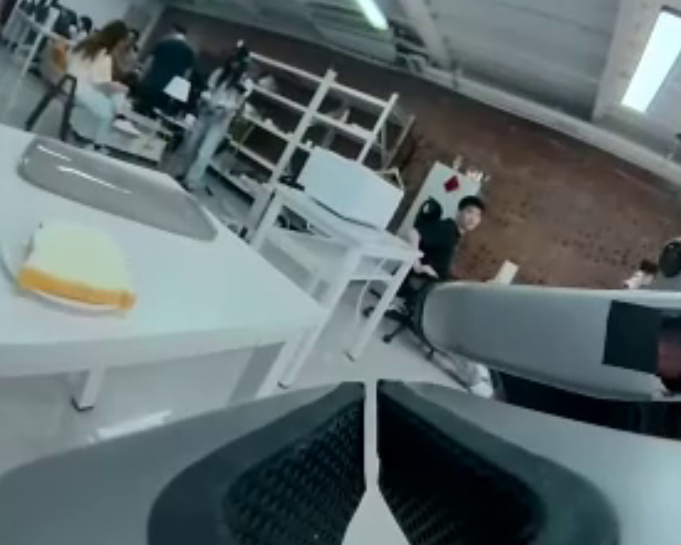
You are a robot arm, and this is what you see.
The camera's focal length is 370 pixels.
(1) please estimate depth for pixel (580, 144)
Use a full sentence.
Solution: The camera sees pixel (580, 144) at a depth of 342.0 cm.
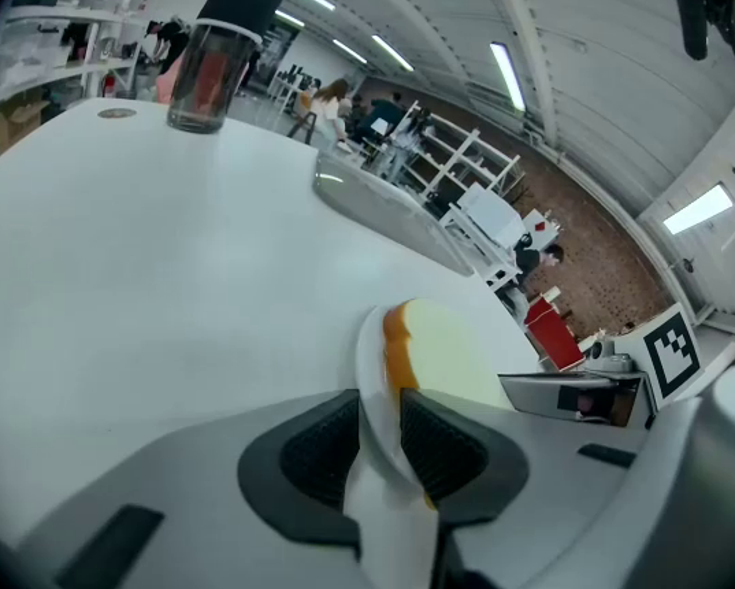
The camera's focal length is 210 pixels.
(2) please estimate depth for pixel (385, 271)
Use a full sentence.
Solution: The camera sees pixel (385, 271) at a depth of 22.6 cm.
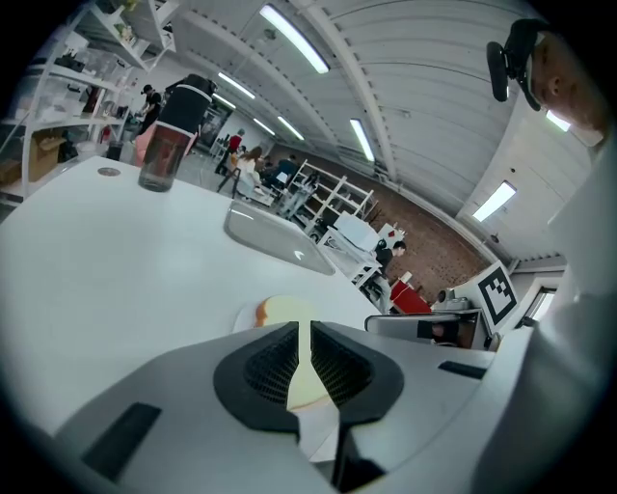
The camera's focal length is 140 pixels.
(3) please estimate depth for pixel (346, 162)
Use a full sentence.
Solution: The camera sees pixel (346, 162) at a depth of 428.9 cm.
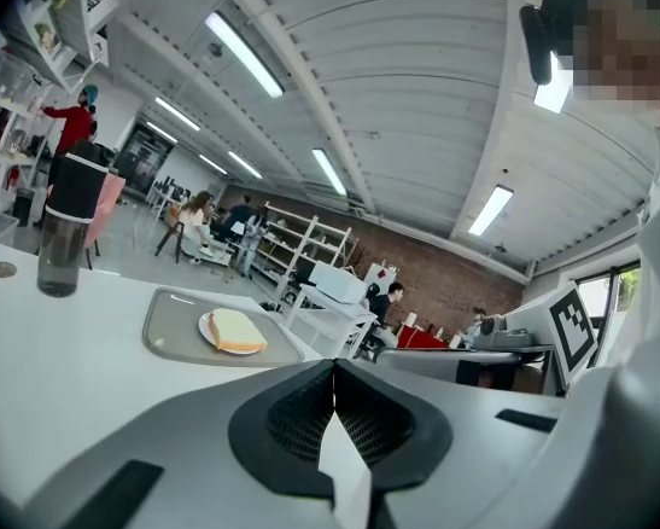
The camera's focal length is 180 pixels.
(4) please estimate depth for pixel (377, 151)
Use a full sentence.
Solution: The camera sees pixel (377, 151) at a depth of 253.1 cm.
